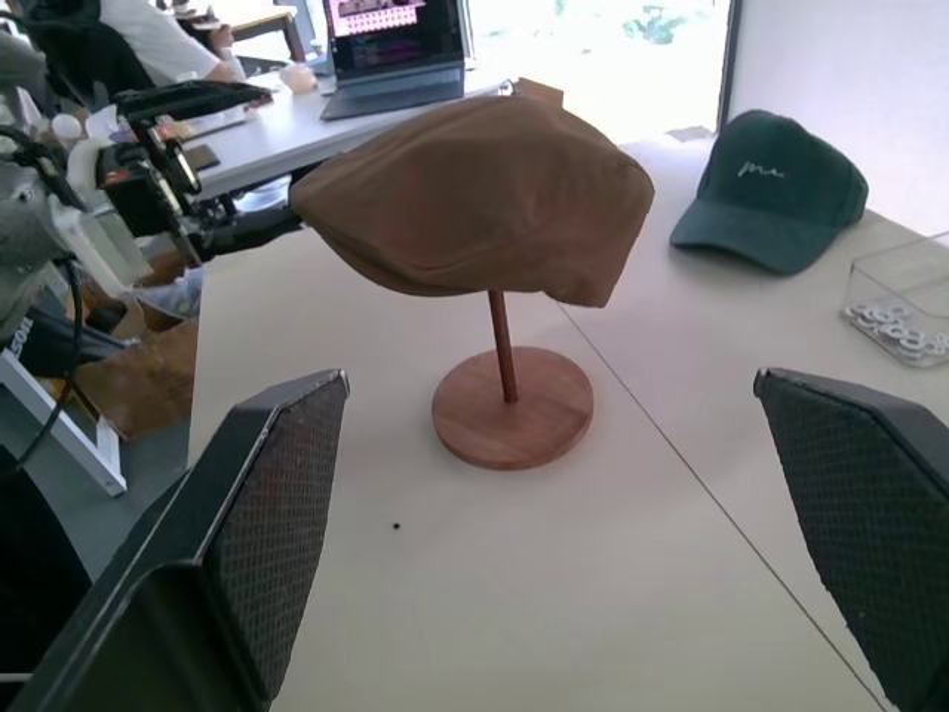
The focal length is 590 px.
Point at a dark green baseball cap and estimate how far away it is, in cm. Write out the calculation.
Location: (749, 189)
Endpoints: (705, 170), (838, 233)
Size in the image = √((838 - 705)² + (233 - 170)²) = 147 px
Physical size ≈ 16.6 cm
Depth = focal length · physical size / size in the image = 590 · 16.6 / 147 = 66.6 cm
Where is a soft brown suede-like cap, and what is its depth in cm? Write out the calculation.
Location: (501, 193)
Endpoints: (296, 185), (648, 208)
Size in the image = √((648 - 296)² + (208 - 185)²) = 353 px
Physical size ≈ 22.7 cm
Depth = focal length · physical size / size in the image = 590 · 22.7 / 353 = 37.9 cm
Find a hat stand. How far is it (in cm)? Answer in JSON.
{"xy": [512, 408], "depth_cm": 49.7}
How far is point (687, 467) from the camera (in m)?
0.439
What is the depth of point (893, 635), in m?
0.071
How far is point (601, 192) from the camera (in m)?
0.369
